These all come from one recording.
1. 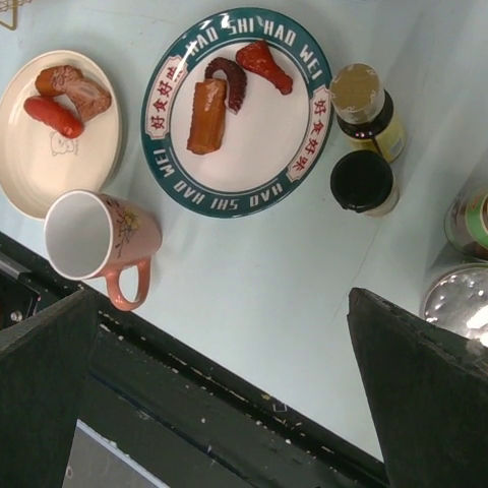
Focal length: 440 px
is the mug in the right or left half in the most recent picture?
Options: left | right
left

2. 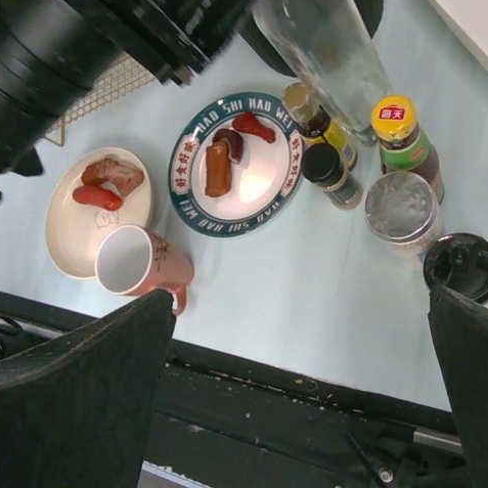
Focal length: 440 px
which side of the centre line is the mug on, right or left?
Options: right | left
left

